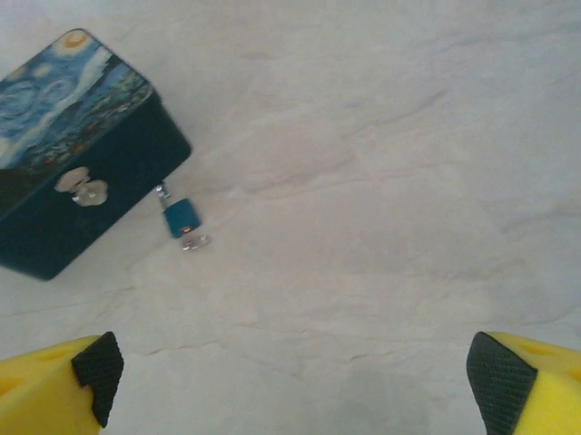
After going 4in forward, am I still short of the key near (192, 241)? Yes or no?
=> yes
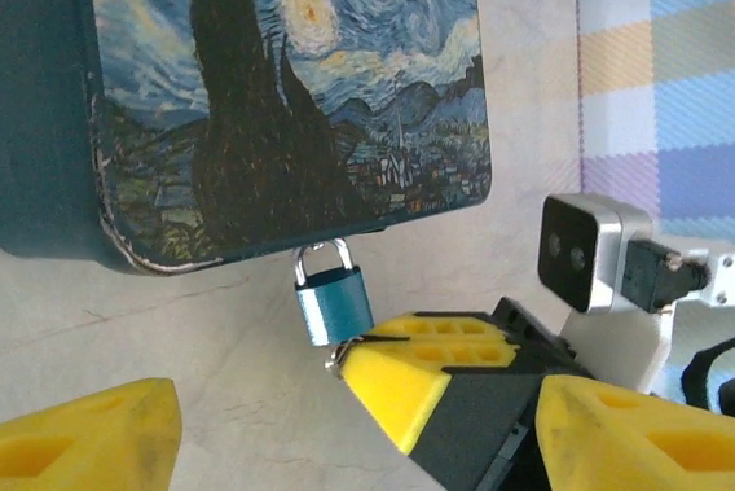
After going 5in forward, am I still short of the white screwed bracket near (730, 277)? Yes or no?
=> no
